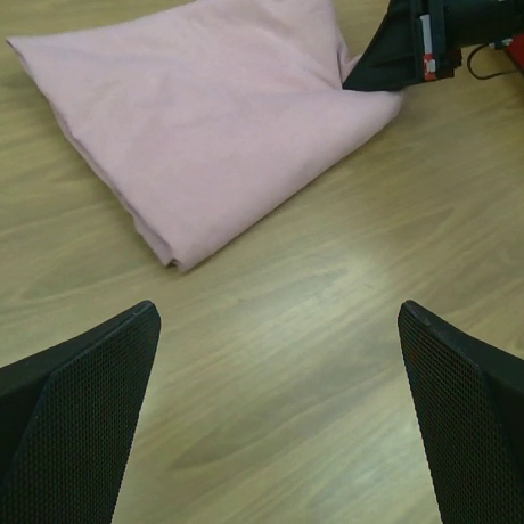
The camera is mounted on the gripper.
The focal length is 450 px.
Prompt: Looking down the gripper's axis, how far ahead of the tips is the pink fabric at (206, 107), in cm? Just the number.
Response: 24.7

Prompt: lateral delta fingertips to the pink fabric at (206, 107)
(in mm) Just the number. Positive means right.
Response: -66

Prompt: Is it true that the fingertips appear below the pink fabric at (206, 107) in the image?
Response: yes

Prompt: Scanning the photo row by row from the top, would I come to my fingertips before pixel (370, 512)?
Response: yes

